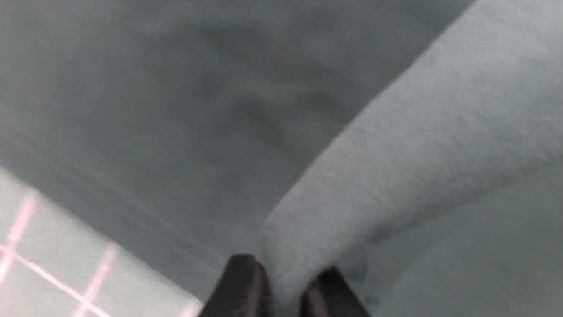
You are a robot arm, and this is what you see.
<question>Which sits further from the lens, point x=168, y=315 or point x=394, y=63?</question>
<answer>Point x=168, y=315</answer>
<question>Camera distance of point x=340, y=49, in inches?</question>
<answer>8.9 inches</answer>
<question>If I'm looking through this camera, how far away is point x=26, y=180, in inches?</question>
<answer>10.8 inches</answer>
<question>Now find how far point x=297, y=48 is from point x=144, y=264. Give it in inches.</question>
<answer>4.4 inches</answer>
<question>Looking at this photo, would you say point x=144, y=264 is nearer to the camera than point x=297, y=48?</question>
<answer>No</answer>
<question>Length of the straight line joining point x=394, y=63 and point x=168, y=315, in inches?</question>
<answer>5.5 inches</answer>
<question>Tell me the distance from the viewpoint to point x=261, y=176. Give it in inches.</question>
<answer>9.7 inches</answer>
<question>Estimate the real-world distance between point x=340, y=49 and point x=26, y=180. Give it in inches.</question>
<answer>5.6 inches</answer>
